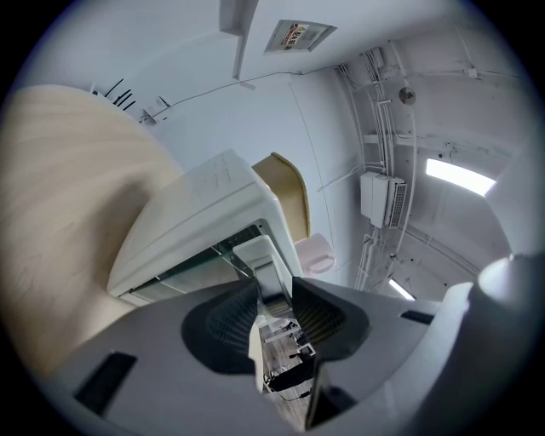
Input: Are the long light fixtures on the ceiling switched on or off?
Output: They are switched on.
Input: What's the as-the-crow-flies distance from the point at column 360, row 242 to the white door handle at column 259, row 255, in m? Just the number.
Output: 3.89
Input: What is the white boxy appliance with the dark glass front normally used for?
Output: Heating or cooking food
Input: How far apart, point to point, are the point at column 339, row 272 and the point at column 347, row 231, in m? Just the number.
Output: 1.51
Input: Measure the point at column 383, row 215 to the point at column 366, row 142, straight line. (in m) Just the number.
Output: 1.30
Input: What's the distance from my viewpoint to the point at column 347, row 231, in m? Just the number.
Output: 2.67
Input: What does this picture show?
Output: A gripper with black fingers is at the handle of a white microwave-like appliance on a light wooden surface, in a white room with pipes overhead.
